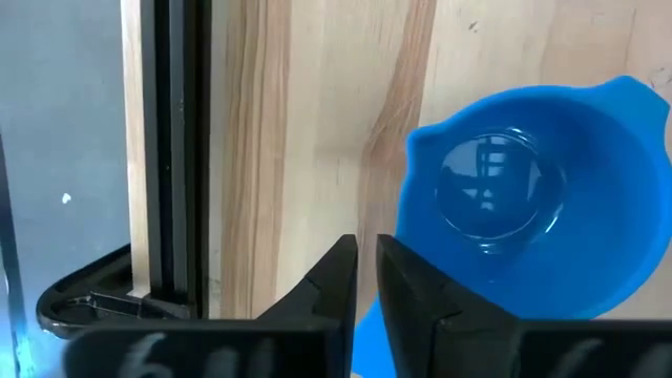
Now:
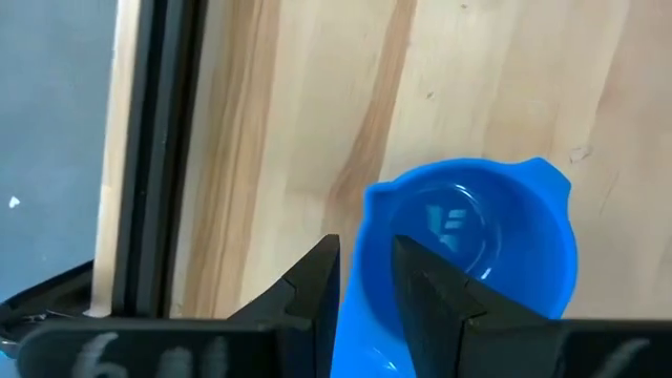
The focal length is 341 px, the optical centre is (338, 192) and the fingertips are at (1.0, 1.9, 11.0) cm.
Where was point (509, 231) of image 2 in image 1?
[580, 168]
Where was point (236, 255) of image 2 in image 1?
[270, 227]
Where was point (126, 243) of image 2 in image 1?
[157, 223]
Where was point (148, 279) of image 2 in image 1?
[183, 257]
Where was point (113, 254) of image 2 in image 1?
[146, 235]
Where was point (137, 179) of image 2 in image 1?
[159, 152]
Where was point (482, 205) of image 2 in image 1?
[544, 143]
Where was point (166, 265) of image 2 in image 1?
[199, 242]
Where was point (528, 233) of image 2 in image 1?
[606, 171]
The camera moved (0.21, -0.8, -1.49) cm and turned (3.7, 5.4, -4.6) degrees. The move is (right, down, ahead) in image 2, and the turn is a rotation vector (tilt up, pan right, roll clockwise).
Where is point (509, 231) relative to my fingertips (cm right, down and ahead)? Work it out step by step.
Match in image 1: (580, 168)
Lens distortion: small
Corrected for the turn = (580, 168) rotated by (-3.7, -5.4, 4.6) degrees = (535, 208)
Shift in x = 535 - 509 = 26 px
Pixels from centre = 535 - 338 = 197 px
Depth = (focal length * move right - pixels from centre * move ahead) / shift = (341 * 0.21 - 197 * (-1.49)) / 26 = (71.61 - (-293.53)) / 26 = 365.14 / 26 = 14.0 cm
Right of the camera = (x - centre x) * depth / focal length = (509 - 338) * 14.0 / 341 = 7.0 cm
Down from the camera = (y - centre y) * depth / focal length = (231 - 192) * 14.0 / 341 = 1.6 cm
From the fingertips = (right, down, depth) - fingertips = (7.0, 1.6, 14.0) - (1.0, 1.9, 11.0) = (6.0, -0.3, 3.0) cm
Between the fingers? no
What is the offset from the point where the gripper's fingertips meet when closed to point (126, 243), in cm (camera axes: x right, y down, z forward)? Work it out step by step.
Match in image 1: (157, 223)
Lens distortion: small
Corrected for the turn = (157, 223) rotated by (-3.7, -5.4, 4.6) degrees = (109, 231)
Shift in x = 109 - 126 = -17 px
Pixels from centre = 109 - 338 = -229 px
Depth = (focal length * move right - pixels from centre * move ahead) / shift = (341 * 0.21 - (-229) * (-1.49)) / (-17) = (71.61 - 341.21) / (-17) = -269.6 / (-17) = 15.9 cm
Right of the camera = (x - centre x) * depth / focal length = (126 - 338) * 15.9 / 341 = -9.9 cm
Down from the camera = (y - centre y) * depth / focal length = (243 - 192) * 15.9 / 341 = 2.4 cm
From the fingertips = (right, down, depth) - fingertips = (-9.9, 2.4, 15.9) - (1.0, 1.9, 11.0) = (-10.9, 0.5, 4.9) cm
Between the fingers? no
